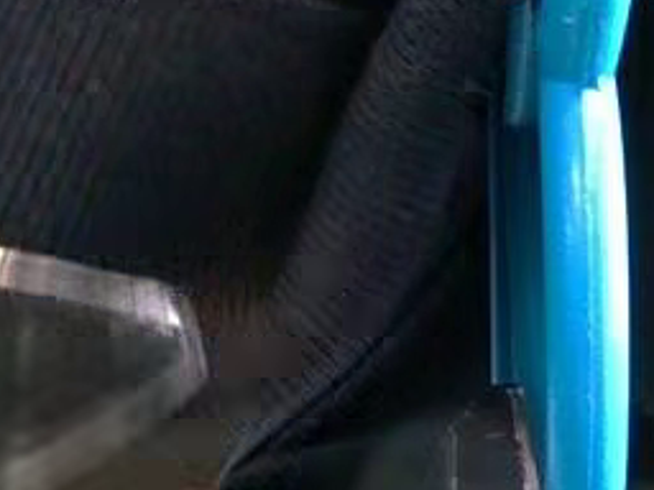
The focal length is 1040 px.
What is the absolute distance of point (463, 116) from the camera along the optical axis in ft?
0.313

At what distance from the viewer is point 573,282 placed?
0.071 m

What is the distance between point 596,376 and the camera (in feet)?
0.230

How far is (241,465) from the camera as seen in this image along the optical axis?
12.6 centimetres

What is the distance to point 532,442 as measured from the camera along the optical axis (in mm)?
83

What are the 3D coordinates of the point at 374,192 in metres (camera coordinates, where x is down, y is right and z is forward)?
(-0.005, 0.005, 0.101)

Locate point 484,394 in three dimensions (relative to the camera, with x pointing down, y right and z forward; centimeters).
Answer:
(1.3, 1.4, 9.0)

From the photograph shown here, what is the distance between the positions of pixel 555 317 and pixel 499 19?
0.032 metres

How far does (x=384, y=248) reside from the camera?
0.104 meters

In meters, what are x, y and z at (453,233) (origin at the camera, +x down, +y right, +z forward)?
(-0.001, 0.013, 0.103)

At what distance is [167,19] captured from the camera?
9.6cm

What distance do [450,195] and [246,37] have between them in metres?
0.024

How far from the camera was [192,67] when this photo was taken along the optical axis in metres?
0.100

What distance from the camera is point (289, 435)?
12.1 cm
